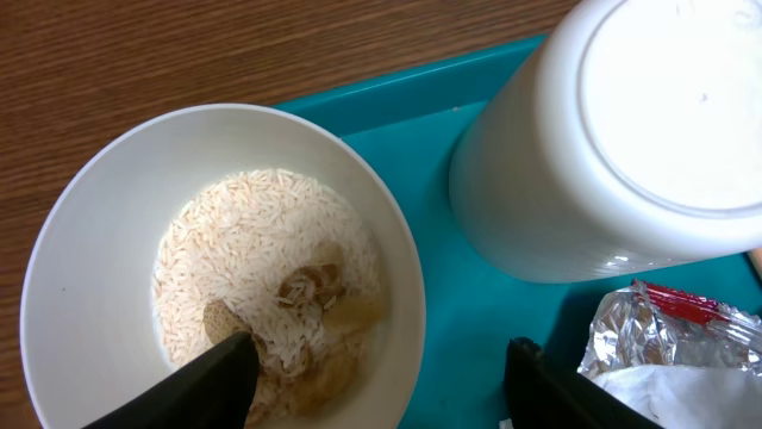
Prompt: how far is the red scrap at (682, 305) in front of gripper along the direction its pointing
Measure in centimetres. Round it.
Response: 4 cm

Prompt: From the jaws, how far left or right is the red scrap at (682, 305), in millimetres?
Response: right: 109 mm

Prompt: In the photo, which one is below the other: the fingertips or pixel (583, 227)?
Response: the fingertips

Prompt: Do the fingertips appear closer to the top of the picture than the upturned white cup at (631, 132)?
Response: no

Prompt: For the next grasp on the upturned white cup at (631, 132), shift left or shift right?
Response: right

